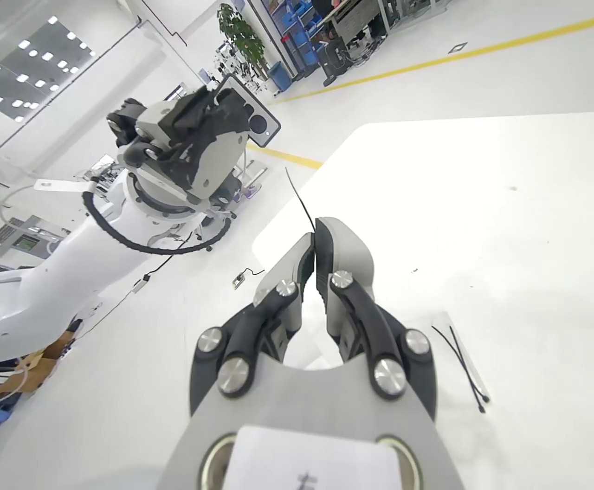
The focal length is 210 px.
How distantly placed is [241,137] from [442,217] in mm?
361

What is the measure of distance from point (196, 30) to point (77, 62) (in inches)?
109.13

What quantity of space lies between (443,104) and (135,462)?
3268 mm

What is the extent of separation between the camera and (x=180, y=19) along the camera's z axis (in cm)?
523.7

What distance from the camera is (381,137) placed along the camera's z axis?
63.4cm

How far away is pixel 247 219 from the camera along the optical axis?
2.36m

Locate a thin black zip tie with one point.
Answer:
(298, 197)

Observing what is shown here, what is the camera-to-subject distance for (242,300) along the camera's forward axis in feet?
5.25

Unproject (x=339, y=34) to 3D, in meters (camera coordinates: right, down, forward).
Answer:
(0.400, -3.166, 3.364)

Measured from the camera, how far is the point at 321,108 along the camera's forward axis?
312.7cm

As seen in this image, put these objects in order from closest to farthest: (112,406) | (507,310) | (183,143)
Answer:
(183,143) → (507,310) → (112,406)

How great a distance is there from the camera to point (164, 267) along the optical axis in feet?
9.42

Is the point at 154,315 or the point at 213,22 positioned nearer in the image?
the point at 154,315

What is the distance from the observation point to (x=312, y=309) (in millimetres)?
415

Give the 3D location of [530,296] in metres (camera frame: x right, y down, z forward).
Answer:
(0.267, 0.084, 0.257)

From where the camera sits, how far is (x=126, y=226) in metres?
0.23

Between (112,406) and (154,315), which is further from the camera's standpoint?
(154,315)

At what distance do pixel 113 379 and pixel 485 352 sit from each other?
2.96 meters
